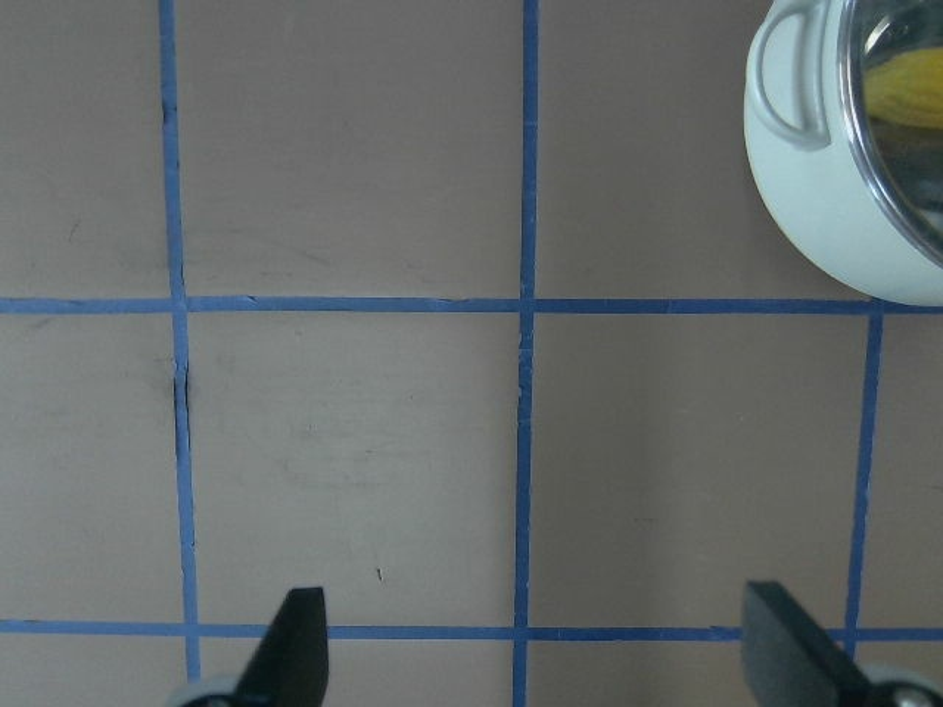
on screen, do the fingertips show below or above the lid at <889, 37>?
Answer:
Below
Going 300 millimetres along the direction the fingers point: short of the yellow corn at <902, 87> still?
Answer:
No
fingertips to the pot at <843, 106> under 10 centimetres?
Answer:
No
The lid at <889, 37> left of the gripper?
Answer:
No
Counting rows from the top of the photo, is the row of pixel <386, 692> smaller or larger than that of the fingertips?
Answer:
Larger
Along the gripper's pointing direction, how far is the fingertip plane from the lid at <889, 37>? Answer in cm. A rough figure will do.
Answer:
26 centimetres
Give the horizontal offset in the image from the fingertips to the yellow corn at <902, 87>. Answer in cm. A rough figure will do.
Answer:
22 centimetres right
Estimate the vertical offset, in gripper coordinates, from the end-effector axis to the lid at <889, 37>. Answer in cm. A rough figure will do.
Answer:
22 centimetres up
